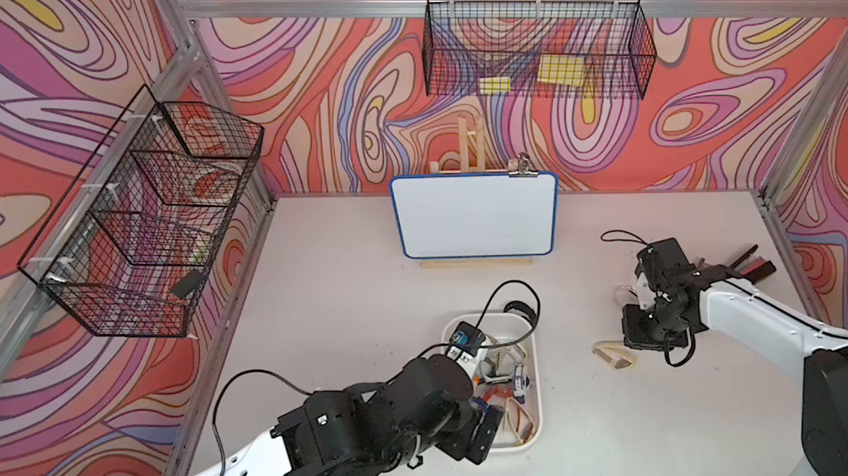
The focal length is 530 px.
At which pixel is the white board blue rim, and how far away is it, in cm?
(455, 214), 98.5 cm
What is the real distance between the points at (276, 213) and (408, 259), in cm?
36.5
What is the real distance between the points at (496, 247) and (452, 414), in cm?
55.7
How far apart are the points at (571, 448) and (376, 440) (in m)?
0.457
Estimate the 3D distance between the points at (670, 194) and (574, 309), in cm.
42.6
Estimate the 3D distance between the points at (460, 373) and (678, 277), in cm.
32.8
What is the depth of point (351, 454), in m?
0.466
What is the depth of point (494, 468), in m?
0.851
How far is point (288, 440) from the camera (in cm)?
46.5
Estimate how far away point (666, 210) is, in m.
1.238
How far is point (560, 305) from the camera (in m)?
1.020
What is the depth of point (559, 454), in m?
0.861
